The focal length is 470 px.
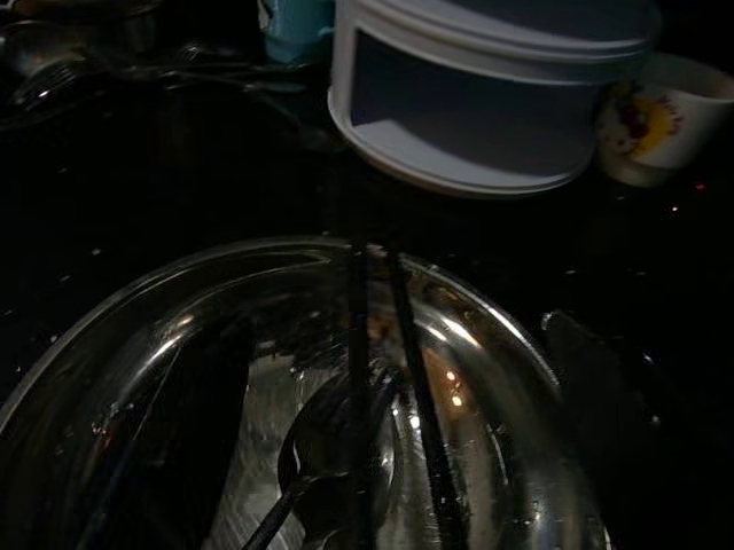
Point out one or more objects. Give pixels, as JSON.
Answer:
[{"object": "glass bowl", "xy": [137, 334]}, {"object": "spoon", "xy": [322, 460]}, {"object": "white container", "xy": [482, 103]}]

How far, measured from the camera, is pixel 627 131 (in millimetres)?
371

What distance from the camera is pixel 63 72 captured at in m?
0.41

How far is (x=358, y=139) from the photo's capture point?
1.211 feet

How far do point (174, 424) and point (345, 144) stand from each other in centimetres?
33.6

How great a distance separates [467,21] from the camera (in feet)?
0.92

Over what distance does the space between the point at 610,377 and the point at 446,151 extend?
30.2cm

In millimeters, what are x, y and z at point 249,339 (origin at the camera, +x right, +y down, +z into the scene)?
(-33, 19, 130)

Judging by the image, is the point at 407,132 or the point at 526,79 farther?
the point at 407,132

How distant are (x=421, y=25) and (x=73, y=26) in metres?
0.33

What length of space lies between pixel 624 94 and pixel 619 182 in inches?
2.75

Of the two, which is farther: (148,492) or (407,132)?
(407,132)

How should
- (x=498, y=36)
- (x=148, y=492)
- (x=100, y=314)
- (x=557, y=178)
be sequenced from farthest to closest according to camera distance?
(x=557, y=178), (x=498, y=36), (x=100, y=314), (x=148, y=492)

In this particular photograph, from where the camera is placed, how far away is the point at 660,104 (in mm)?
346

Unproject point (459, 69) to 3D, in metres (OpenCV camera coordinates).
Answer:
(0.055, -0.126, 0.293)

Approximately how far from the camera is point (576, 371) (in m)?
0.09

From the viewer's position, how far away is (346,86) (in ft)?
1.24

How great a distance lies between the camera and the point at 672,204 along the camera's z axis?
0.38 m
